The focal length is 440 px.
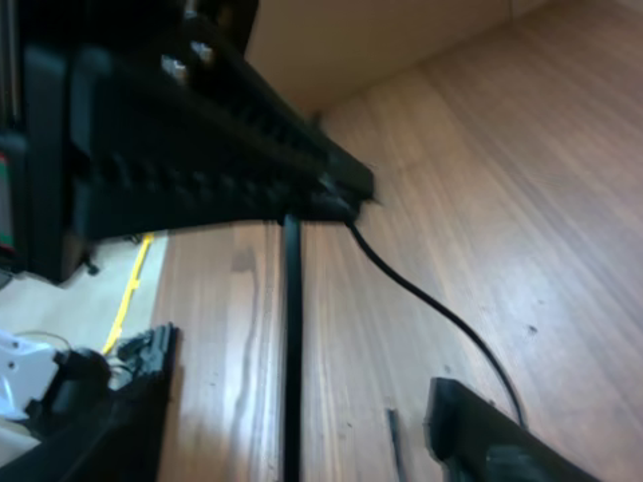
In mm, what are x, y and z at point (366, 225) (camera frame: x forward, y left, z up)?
(583, -59, 21)

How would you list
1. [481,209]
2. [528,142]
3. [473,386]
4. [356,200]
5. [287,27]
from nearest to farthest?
[356,200]
[473,386]
[481,209]
[528,142]
[287,27]

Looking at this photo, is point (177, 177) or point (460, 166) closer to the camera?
point (177, 177)

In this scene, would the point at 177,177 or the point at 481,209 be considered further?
the point at 481,209

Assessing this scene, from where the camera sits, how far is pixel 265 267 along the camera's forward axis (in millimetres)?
612

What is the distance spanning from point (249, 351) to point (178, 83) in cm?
46.5

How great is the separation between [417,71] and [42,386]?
28.15 inches

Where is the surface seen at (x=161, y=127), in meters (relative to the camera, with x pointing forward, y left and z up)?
(0.096, 0.036, 0.025)

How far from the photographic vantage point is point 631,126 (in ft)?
1.663

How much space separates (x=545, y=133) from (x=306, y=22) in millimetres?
415

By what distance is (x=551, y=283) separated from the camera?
16.92 inches

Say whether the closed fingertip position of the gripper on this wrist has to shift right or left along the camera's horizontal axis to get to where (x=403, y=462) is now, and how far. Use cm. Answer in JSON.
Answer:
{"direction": "right", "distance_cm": 7.7}

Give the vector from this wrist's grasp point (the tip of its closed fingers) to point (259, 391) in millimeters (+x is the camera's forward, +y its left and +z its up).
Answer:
(394, 66, -136)

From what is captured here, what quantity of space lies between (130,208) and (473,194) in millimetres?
495

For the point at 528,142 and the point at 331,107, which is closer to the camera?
the point at 528,142

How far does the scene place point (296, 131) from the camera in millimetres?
128

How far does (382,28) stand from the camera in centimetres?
73.7

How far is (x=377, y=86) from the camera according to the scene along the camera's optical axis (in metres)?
0.795

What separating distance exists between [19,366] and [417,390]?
0.363 metres

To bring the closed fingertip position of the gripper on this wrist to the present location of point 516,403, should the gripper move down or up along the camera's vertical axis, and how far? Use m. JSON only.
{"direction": "down", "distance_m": 0.103}

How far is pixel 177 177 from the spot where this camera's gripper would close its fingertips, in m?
0.059

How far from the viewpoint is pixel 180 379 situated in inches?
21.53

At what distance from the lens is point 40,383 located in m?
0.382

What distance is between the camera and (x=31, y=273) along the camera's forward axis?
0.115 meters

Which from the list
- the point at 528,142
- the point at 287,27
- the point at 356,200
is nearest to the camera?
the point at 356,200

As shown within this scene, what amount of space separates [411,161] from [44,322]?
2327mm

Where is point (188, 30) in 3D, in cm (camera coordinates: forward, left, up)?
(12.3, 3.9, 6.1)
